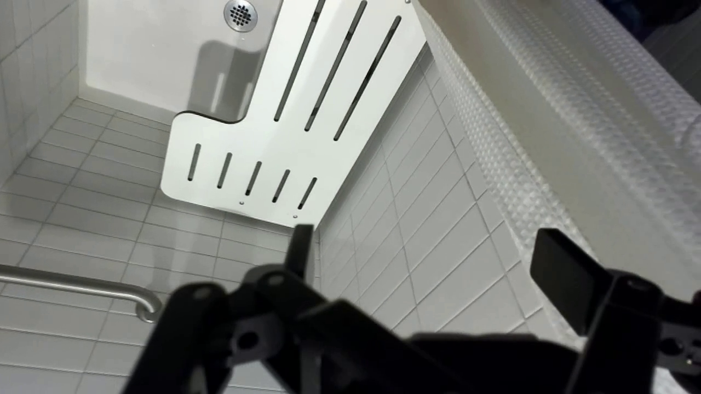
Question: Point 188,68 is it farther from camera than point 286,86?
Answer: Yes

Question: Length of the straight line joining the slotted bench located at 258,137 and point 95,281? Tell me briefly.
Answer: Around 56.1 cm, point to point.

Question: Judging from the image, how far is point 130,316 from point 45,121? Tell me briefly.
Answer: Around 72.8 cm, point to point.

